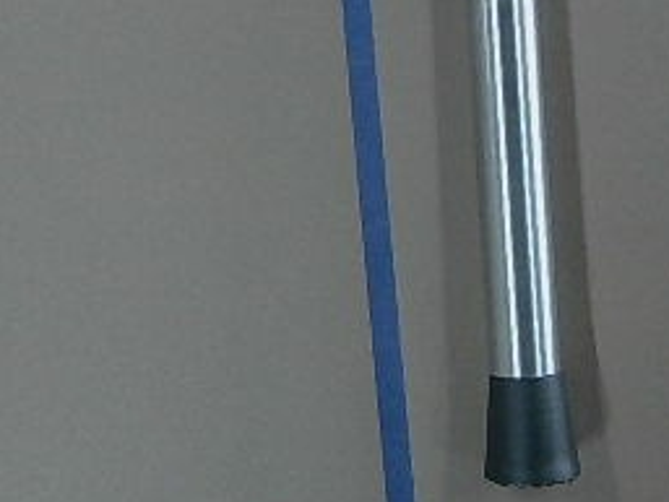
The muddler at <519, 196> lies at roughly 40.2 cm from the camera.
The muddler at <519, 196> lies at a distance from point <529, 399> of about 6.7 cm.
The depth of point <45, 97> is 42.5 cm.
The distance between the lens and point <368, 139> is 41.9 cm.
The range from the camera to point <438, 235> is 42.1 cm.
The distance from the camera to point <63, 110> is 42.5 cm.
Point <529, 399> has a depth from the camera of 40.1 cm.
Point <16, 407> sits 43.6 cm from the camera.
